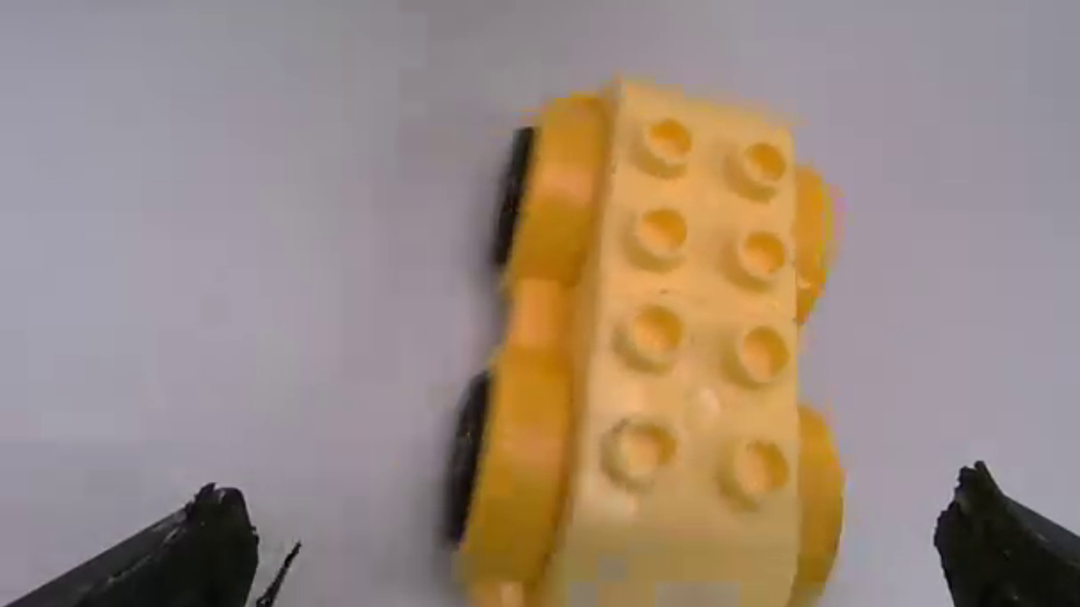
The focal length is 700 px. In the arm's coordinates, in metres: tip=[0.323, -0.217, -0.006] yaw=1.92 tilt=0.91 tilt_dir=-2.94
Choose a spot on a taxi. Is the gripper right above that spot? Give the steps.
Taxi: pixel (685, 358)
Where the gripper would land: (588, 527)
Gap right in the picture ~ 0.012 m
Gap up in the picture ~ 0.021 m
Picture right, in the arm's axes = (cos(yaw), sin(yaw)) = (cos(1.92), sin(1.92)) = (-0.342, 0.940)
Picture up, in the arm's axes = (-sin(yaw), cos(yaw)) = (-0.940, -0.342)
Move = gap right * picture right + gap up * picture up = 0.012 * (-0.342, 0.940) + 0.021 * (-0.940, -0.342) = (-0.024, 0.004) m
New position = tip + move = (0.323, -0.217) + (-0.024, 0.004) = (0.299, -0.213) m
Length of the move = sqrt((-0.024)**2 + 0.004**2) = 0.024 m
Lined up (within 0.02 m)? 0.024 >= 0.02, so no
